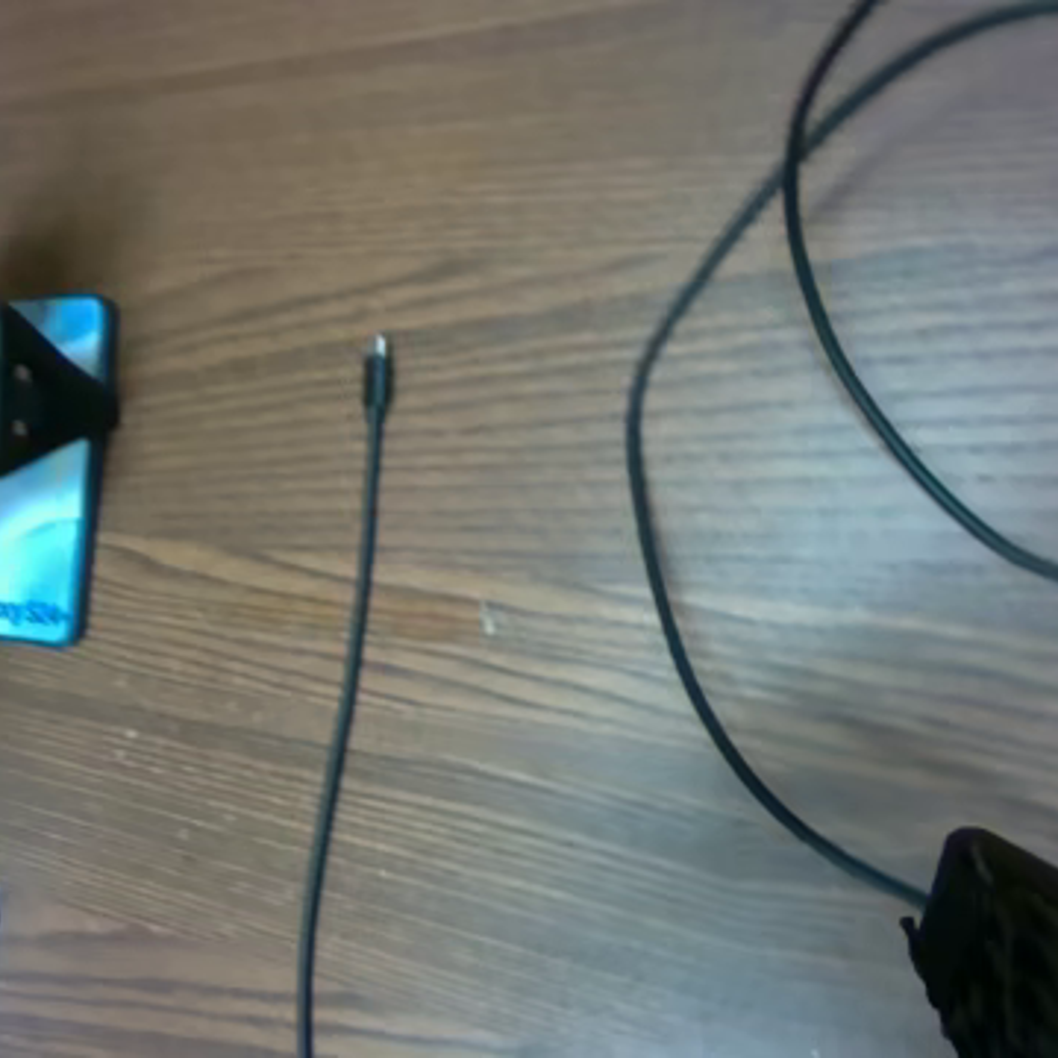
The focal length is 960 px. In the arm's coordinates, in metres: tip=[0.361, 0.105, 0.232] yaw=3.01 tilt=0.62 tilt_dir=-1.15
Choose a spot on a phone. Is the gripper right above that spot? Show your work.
Phone: pixel (24, 559)
Spot straight below the gripper: (724, 689)
Offset right in the picture ≈ -0.302 m
Offset up in the picture ≈ 0.047 m
Picture right, in the arm's axes = (cos(yaw), sin(yaw)) = (cos(3.01), sin(3.01)) = (-0.991, 0.131)
Picture up, in the arm's axes = (-sin(yaw), cos(yaw)) = (-0.131, -0.991)
Move = offset right · picture right + offset up · picture up = -0.302 · (-0.991, 0.131) + 0.047 · (-0.131, -0.991) = (0.293, -0.086) m
Goal = tip + move = (0.361, 0.105) + (0.293, -0.086) = (0.654, 0.019) m
Distance to move = √(0.293² + (-0.086)²) = 0.305 m
Lined up (within 0.02 m)? 0.305 ≥ 0.02, so no
